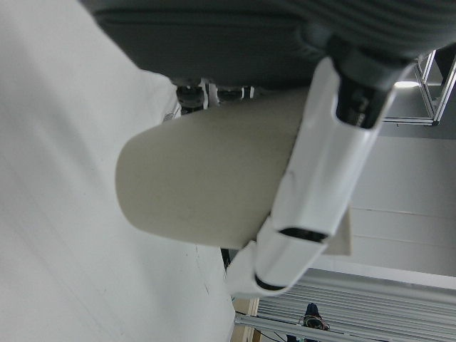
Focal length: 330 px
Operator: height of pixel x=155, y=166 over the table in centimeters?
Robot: 17.8 centimetres.
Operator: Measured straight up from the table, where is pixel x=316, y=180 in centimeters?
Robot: 24.9 centimetres.
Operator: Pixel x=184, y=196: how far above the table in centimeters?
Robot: 19.5 centimetres.
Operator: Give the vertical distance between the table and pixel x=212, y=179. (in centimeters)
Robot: 20.8 centimetres.
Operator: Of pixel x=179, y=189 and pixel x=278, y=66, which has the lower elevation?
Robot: Pixel x=179, y=189.
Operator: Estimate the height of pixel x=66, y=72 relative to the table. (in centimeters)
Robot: 0.0 centimetres.
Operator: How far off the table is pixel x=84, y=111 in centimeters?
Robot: 0.0 centimetres.
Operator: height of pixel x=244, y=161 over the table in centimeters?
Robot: 22.1 centimetres.
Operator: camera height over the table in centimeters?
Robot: 24.9 centimetres.
